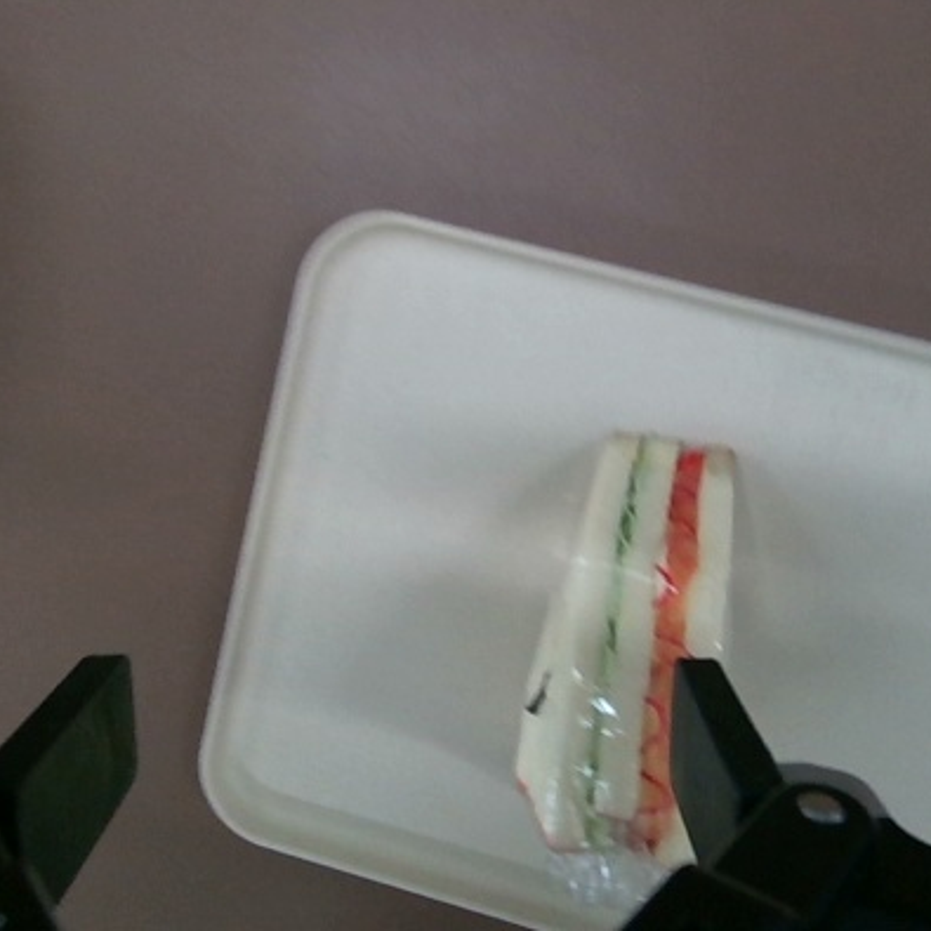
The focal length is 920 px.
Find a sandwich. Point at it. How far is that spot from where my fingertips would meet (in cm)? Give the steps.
Where the fingertips would meet: pixel (410, 670), depth ≈ 16.3 cm
Sandwich: pixel (637, 661), depth ≈ 29.2 cm
Forward = object depth − fingertip depth = 29.2 − 16.3 = 12.9 cm
Right of the fingertips ≈ 6.3 cm
Down from the fingertips ≈ 3.8 cm
Straight-line distance = √(forward² + right² + down²) = √(12.9² + 6.3² + 3.8²) = 14.9 cm
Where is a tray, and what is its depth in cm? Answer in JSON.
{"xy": [425, 507], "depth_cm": 36.1}
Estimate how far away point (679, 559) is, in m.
0.306
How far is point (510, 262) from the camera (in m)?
0.347
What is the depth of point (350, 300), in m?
0.355
